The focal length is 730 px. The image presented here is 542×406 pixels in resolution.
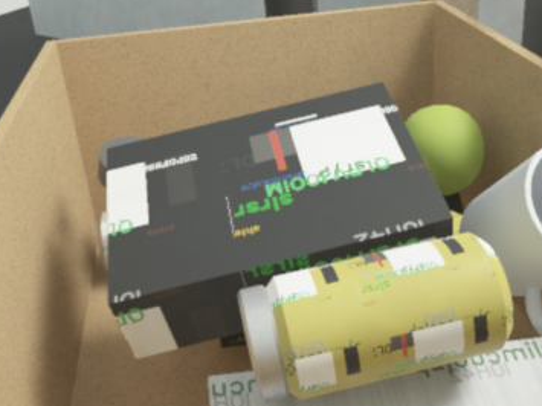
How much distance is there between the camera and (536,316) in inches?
17.54

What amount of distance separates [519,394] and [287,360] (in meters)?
0.134

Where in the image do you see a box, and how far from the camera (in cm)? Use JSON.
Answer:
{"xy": [257, 209], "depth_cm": 47.0}

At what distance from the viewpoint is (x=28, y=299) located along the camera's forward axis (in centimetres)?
49.0

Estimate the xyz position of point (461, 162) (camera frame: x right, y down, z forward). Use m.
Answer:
(0.158, -0.033, 0.595)

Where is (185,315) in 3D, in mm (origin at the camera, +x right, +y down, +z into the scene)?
(-53, 70, 452)

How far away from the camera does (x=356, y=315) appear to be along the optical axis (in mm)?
344

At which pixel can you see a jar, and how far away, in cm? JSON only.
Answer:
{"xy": [376, 318], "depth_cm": 34.4}

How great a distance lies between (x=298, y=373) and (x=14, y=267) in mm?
220

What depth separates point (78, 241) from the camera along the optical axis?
68.9 centimetres

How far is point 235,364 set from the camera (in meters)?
0.594

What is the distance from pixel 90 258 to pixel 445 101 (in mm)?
397

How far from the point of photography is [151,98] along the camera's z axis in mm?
748

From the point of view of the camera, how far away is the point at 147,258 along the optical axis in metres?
0.455

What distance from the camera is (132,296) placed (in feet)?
1.426
